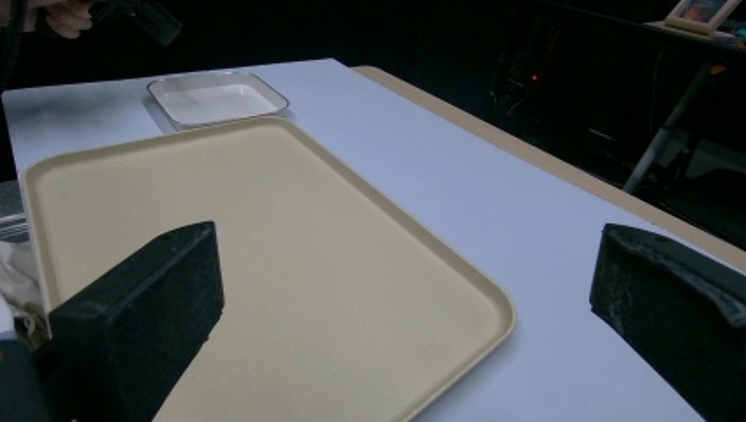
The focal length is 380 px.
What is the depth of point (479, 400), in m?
0.233
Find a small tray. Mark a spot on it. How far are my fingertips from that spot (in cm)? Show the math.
Where the fingertips would meet: at (402, 232), depth ≈ 11.2 cm
Small tray: at (208, 99), depth ≈ 53.2 cm
Ahead = object depth - fingertip depth = 53.2 - 11.2 = 42.0 cm
Right of the fingertips ≈ -23.7 cm
Down from the fingertips ≈ -16.2 cm
Straight-line distance = sqrt(ahead^2 + right^2 + down^2) = sqrt(42.0^2 + (-23.7)^2 + (-16.2)^2) = 50.9 cm
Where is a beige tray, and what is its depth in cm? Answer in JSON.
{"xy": [366, 317], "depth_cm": 27.1}
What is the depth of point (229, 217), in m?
0.337
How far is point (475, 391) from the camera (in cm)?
23.7
